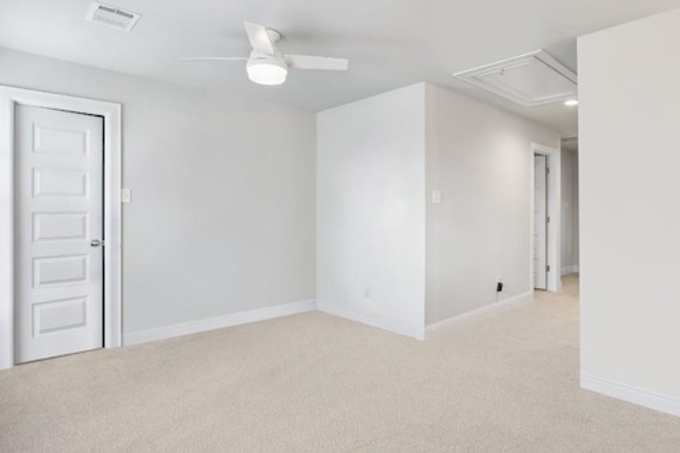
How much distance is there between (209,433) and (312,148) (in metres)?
3.60

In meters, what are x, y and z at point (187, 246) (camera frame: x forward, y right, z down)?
(4.46, -1.51, 0.19)

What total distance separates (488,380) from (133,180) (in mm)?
3497

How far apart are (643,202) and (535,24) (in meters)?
1.35

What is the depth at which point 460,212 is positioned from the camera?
452 cm

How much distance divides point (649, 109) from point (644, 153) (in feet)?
0.90

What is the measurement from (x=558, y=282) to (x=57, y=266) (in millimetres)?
6224

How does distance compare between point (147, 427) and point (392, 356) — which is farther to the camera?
point (392, 356)

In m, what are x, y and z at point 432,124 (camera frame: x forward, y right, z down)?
(4.15, 0.91, -1.01)

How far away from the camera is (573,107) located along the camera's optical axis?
486 cm

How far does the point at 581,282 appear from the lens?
111 inches

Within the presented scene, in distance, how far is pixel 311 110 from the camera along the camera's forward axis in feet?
17.4

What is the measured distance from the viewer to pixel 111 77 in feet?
13.1

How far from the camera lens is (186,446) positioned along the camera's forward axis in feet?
7.70

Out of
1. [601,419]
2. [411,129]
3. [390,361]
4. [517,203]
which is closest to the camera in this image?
[601,419]

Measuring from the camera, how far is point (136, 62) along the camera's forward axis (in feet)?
12.2

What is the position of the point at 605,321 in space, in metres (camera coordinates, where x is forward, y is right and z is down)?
(2.74, 1.75, 0.63)

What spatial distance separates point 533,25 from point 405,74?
129 cm

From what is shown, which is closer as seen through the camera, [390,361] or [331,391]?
[331,391]

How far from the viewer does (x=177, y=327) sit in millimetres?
4402

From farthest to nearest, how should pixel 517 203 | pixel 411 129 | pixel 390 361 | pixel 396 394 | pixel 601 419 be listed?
pixel 517 203 → pixel 411 129 → pixel 390 361 → pixel 396 394 → pixel 601 419

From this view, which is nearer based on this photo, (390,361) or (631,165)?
(631,165)

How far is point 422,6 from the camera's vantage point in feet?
8.41
